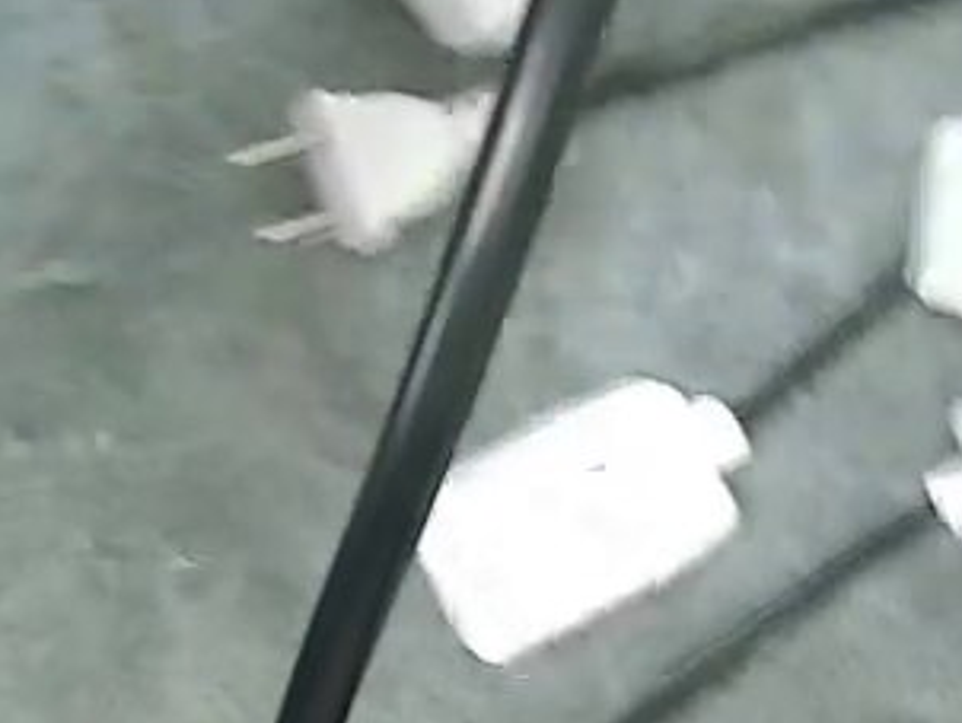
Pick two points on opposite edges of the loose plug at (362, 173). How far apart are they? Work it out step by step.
Real span ≈ 2.4 cm
Edges: (360, 93), (364, 252)
Span in the image = sqrt((364 - 360)^2 + (252 - 93)^2) = 159 px
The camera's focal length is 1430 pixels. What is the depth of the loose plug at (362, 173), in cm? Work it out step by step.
Depth = focal length * real span / span in the image = 1430 * 2.4 / 159 = 21.6 cm
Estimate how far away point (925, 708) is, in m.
0.27
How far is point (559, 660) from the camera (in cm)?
25.7
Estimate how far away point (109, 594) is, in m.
0.25
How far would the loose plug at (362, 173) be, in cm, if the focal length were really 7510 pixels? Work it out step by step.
Depth = focal length * real span / span in the image = 7510 * 2.4 / 159 = 113.4 cm
